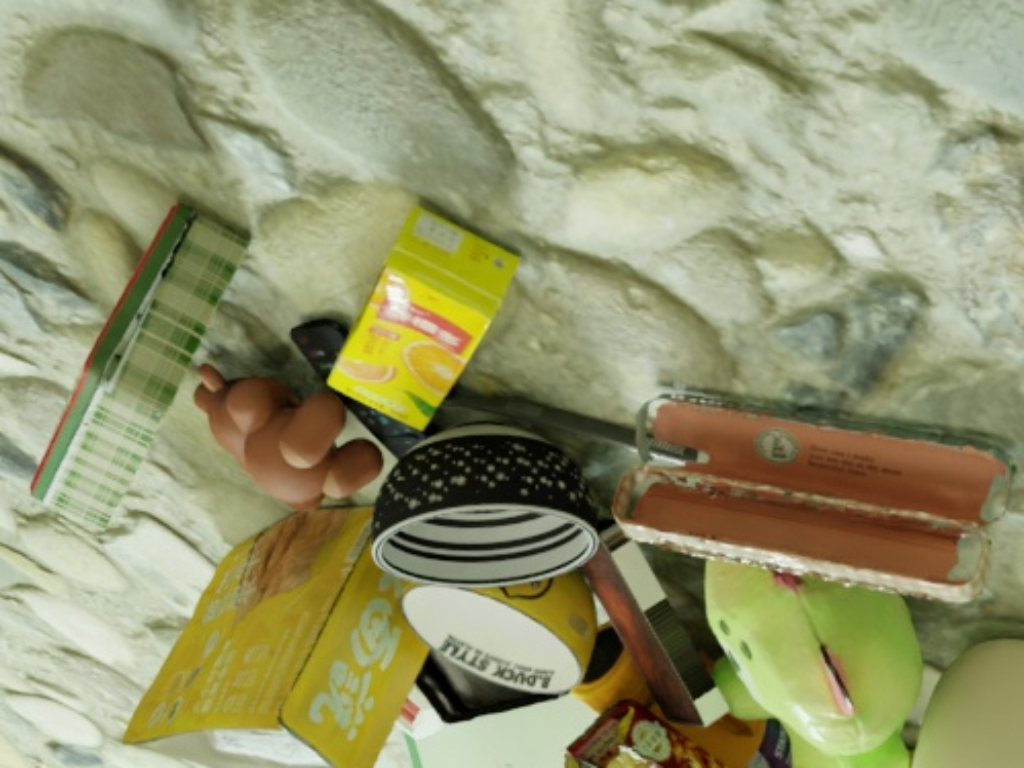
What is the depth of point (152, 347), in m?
0.99
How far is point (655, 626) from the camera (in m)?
1.04
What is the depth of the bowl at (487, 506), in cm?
100.5
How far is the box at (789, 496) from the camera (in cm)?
88.6
